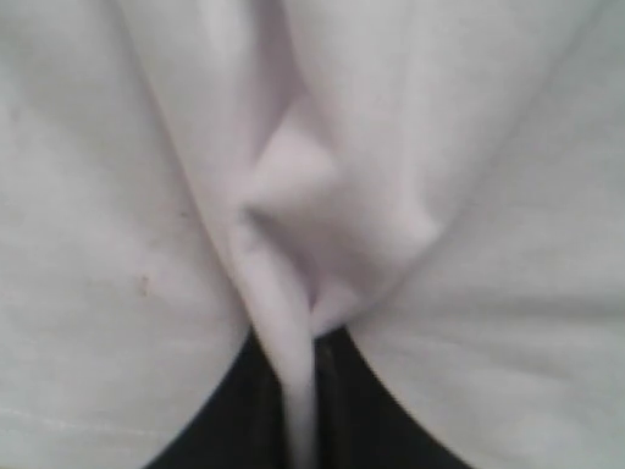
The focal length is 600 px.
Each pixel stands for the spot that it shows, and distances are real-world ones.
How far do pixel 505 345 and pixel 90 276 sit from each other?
0.301 feet

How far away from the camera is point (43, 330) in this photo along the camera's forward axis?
0.443 feet

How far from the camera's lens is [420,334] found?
0.442 feet

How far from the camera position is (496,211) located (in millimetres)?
124

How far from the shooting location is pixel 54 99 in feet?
0.375

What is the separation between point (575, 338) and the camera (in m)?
0.135

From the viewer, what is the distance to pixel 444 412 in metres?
0.143

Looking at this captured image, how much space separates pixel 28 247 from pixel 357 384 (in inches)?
3.09

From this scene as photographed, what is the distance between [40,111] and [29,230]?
0.026 metres

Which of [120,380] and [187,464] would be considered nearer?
[187,464]

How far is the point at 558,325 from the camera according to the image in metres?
0.133

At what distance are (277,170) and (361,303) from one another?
0.034 m

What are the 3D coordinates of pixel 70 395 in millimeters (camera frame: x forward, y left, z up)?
(142, 57, -37)

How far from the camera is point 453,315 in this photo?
132mm

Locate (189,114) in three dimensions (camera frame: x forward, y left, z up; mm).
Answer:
(111, 23, 23)

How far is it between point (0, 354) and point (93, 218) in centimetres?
4.2

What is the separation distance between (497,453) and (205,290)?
7.9 centimetres

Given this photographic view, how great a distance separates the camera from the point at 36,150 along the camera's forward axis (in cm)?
11.9

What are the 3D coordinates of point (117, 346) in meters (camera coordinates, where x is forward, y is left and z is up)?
(0.136, 0.044, -0.025)

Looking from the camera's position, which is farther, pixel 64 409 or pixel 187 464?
pixel 64 409
